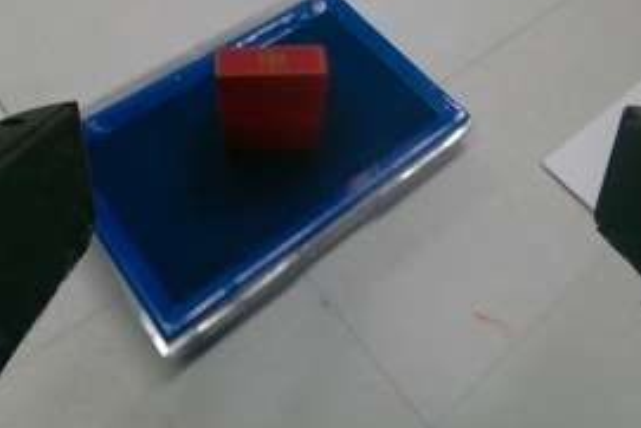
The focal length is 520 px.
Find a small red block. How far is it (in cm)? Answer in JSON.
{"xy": [268, 98], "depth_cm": 16.0}
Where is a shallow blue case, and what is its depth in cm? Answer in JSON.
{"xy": [166, 228], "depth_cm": 16.6}
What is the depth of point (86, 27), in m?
0.188
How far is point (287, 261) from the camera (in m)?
0.164
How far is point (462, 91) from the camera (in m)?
0.220
